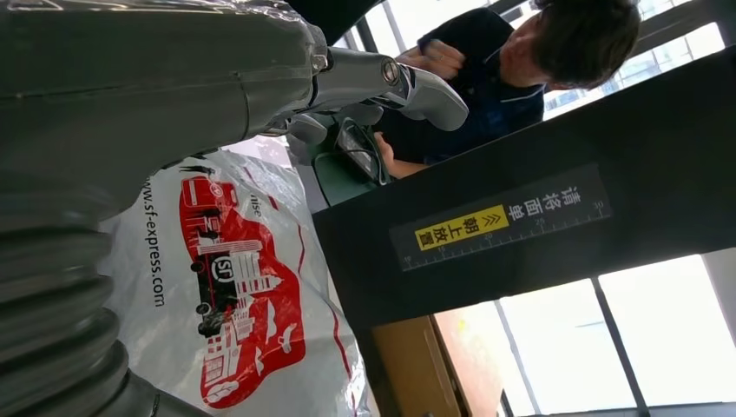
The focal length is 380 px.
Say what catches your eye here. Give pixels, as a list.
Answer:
- package (234, 287)

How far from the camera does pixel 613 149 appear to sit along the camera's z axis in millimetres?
304

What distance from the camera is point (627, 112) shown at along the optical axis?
0.30 metres

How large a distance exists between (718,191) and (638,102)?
88 millimetres

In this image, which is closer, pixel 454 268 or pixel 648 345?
pixel 454 268

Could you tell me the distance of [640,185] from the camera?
0.980ft

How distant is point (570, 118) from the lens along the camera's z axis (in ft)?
1.03

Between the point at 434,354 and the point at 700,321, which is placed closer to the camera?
the point at 434,354

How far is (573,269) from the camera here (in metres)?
0.33

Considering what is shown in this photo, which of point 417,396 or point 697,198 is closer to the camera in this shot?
point 697,198

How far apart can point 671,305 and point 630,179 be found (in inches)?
109.95

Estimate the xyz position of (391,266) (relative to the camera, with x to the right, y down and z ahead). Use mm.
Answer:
(25, 65, 401)

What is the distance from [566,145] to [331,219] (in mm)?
246

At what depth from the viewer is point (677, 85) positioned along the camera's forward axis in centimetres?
28.0

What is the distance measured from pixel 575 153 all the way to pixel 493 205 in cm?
8.1

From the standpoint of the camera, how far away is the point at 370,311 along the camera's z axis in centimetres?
41.9

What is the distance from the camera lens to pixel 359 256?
41.7 centimetres

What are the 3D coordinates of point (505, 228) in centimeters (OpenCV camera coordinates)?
(12.7, 2.2, 34.8)
